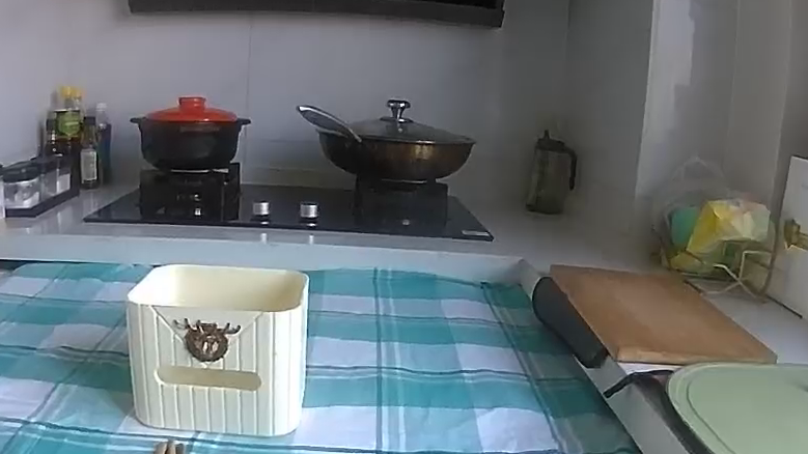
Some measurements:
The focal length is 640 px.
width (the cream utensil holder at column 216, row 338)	159mm
